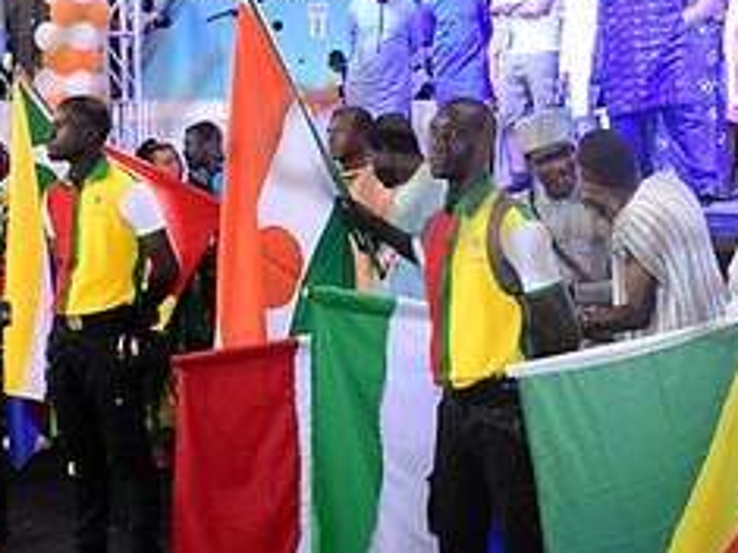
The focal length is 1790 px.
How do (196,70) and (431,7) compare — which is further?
(196,70)

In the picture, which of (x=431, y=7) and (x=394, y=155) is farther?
(x=431, y=7)

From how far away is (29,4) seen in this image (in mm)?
14080

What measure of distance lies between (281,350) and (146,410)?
0.98 metres

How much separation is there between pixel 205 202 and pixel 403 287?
839mm

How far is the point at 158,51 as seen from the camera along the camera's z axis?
671 inches

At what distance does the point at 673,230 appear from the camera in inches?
202

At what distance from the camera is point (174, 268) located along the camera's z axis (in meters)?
6.61

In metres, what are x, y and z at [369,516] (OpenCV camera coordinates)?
(0.00, 0.78, 5.94)

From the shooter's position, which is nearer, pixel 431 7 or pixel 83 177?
pixel 83 177

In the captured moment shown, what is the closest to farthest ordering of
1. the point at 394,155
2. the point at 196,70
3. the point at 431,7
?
the point at 394,155 → the point at 431,7 → the point at 196,70

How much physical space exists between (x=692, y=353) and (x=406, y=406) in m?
1.40

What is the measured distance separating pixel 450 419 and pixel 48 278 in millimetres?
3032

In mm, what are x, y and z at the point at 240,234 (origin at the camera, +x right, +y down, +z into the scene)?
(-439, -148, 6324)

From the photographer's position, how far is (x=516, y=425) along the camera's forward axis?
5.10 m

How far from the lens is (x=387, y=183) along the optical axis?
666cm

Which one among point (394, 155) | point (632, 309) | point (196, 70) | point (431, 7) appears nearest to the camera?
point (632, 309)

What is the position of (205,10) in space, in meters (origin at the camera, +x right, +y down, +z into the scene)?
(-1.49, -2.46, 16.86)

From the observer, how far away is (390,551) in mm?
5957

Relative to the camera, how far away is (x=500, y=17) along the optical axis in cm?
1270

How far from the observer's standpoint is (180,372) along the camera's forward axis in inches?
229

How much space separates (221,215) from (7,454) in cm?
388

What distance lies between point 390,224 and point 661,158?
482 centimetres
